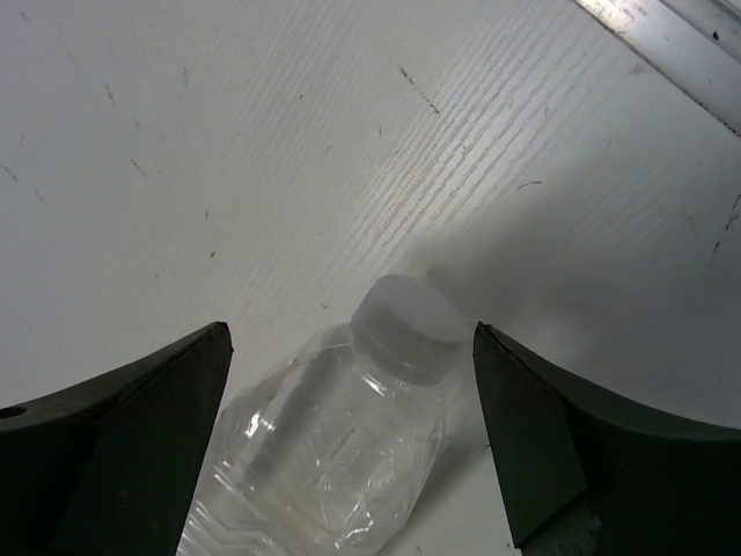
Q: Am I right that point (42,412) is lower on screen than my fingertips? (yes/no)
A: yes
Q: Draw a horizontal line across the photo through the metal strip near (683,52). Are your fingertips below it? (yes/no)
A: yes
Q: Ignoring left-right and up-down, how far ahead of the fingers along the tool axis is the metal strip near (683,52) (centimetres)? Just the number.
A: 6.7
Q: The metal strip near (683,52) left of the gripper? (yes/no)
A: no
